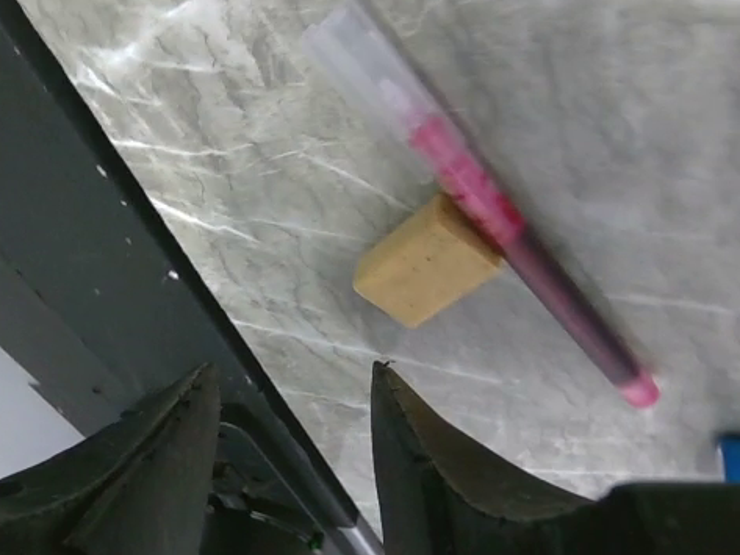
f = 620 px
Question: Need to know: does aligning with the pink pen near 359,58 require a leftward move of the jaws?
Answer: No.

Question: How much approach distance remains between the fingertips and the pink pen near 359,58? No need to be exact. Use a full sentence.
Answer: Along where the gripper points, the separation between its tips and the pink pen near 359,58 is 0.04 m.

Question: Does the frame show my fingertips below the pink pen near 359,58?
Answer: Yes.

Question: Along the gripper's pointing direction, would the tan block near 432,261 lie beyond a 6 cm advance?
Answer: No.

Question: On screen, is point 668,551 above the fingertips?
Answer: No.

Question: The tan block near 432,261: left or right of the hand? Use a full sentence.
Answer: To bring the tool in line with the tan block near 432,261, nudge it right.

